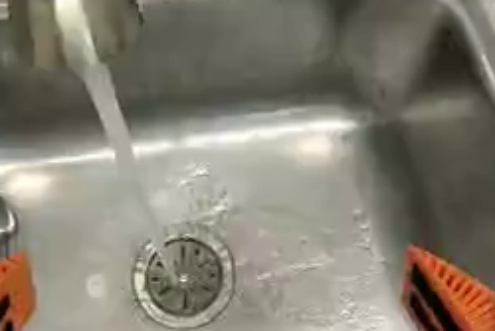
distance from the sink to the drain? (Unit: centimetres) Answer: 19.1 cm.
What's the grasp width for the drain? (Unit: centimetres) Answer: 11.0 cm.
Quick one: depth of the drain? (Unit: centimetres) Answer: 52.5 cm.
